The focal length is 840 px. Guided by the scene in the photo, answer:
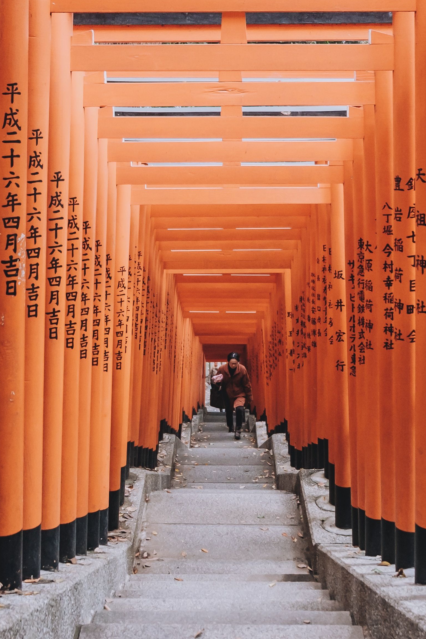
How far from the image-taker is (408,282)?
5709mm

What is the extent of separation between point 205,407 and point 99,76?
32.8 metres

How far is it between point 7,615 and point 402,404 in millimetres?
2949

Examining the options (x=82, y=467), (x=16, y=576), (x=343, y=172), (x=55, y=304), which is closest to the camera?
(x=16, y=576)

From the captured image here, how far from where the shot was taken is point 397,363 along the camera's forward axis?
5.72 metres

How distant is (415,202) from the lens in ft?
17.8

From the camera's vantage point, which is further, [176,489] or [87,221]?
[176,489]

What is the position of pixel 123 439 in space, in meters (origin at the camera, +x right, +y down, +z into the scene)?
(-0.95, 1.27, 8.89)

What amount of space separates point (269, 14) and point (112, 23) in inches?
48.3

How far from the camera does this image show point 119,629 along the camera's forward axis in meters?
5.06

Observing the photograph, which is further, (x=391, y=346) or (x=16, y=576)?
(x=391, y=346)

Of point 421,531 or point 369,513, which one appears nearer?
point 421,531

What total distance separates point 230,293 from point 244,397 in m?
3.62

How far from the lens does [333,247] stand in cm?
951

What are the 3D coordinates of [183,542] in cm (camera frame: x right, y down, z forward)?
(-33, 252, 949)

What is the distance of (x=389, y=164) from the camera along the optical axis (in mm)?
6427

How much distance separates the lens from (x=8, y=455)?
4.59m

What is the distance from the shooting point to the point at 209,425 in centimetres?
2895

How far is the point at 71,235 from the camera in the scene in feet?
21.0

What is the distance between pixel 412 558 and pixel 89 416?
3005 millimetres

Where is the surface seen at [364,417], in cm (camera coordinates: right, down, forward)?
(128, 82, 706)

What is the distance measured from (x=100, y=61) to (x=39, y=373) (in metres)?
2.78

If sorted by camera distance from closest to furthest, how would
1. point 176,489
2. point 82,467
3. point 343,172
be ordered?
1. point 82,467
2. point 343,172
3. point 176,489
